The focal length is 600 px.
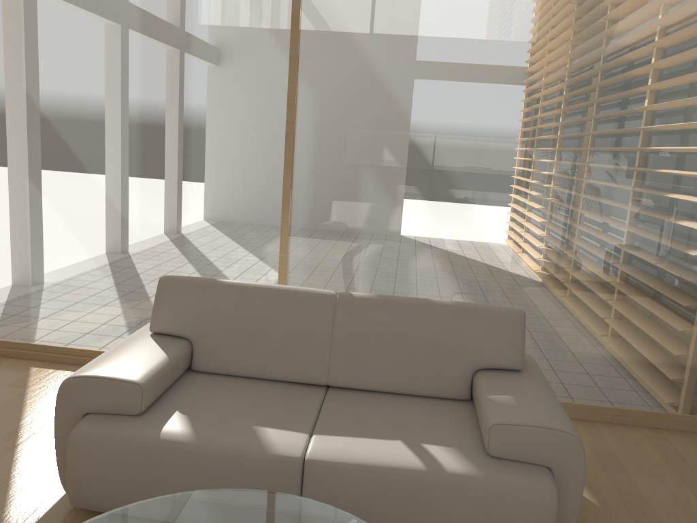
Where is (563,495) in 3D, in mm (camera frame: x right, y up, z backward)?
(806, -874, -2257)

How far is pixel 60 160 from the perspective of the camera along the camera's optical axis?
3.74 metres

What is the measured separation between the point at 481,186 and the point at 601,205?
26.8 inches

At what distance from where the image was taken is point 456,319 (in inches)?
110

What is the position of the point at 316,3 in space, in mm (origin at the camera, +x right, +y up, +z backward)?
(-182, 1450, -3389)

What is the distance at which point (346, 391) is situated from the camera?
2783 mm

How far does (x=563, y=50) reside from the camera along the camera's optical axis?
3.30 m

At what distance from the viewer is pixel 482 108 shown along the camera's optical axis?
340cm

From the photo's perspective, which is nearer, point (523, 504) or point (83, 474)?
point (523, 504)

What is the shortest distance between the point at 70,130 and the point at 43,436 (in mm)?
1820

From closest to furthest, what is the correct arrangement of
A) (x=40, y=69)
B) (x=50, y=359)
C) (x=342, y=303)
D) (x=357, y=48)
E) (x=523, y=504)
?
(x=523, y=504) → (x=342, y=303) → (x=357, y=48) → (x=40, y=69) → (x=50, y=359)

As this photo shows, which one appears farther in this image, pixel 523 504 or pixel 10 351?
pixel 10 351

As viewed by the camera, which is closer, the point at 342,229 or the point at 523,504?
the point at 523,504

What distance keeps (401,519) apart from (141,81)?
284 centimetres

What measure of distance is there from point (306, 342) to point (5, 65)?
2.60 metres

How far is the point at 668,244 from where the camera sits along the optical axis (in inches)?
135

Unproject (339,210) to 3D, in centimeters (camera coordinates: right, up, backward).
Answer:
(-5, 31, -359)

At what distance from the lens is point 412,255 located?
3.59 m

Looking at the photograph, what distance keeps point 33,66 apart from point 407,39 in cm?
225

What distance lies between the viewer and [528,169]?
11.3ft

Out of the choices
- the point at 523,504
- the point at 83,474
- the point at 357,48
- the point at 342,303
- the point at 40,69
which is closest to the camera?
the point at 523,504

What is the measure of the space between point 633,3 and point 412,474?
272 cm

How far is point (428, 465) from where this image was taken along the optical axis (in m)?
2.19
